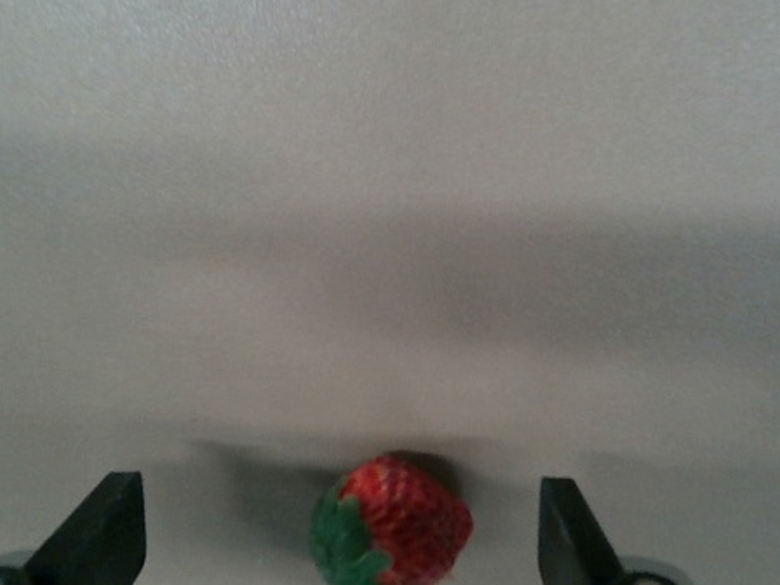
> What is the two-direction offset between the gripper axis and the strawberry located at <390, 530>?
1 cm to the right, 0 cm down
